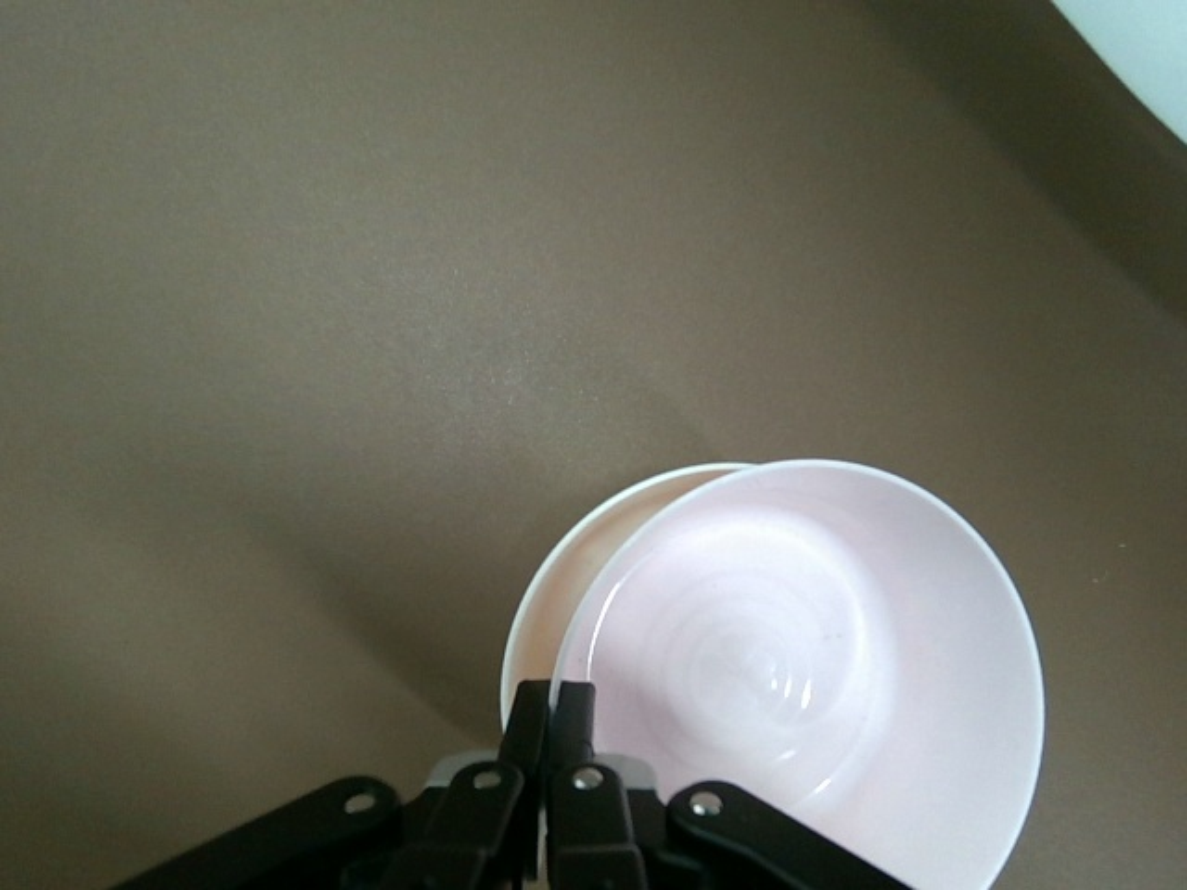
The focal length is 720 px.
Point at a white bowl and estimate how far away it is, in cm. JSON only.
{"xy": [805, 635], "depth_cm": 19.6}
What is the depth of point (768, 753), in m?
0.198
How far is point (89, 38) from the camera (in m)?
0.198
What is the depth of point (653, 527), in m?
0.188
